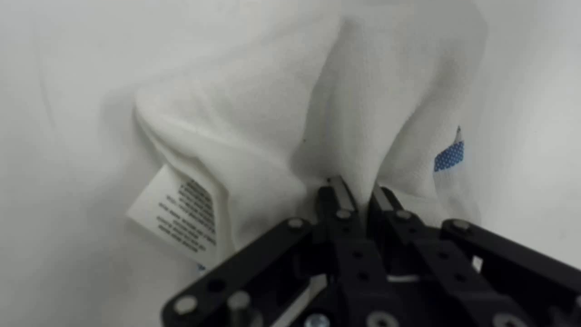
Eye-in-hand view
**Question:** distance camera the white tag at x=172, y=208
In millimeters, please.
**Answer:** Roughly 164 millimeters.

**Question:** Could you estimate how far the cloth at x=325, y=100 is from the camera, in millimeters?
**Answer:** The cloth at x=325, y=100 sits about 156 millimeters away.

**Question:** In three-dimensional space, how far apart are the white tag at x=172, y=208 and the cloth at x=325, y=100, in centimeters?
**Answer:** Estimated: 9.1 centimeters.

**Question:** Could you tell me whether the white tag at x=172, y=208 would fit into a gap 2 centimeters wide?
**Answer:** no

